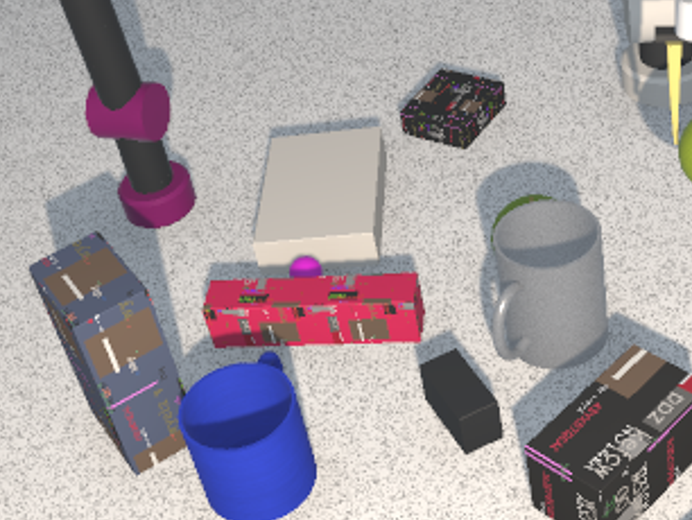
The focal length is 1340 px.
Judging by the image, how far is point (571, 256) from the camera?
1108 mm

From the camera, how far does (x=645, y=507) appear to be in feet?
3.166

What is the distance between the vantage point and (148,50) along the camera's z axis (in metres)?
1.582

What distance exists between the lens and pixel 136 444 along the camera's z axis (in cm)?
106.3

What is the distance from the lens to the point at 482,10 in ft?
4.977

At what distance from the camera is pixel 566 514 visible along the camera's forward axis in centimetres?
95.6

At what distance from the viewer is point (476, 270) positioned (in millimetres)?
1193

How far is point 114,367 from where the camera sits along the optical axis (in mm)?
1011
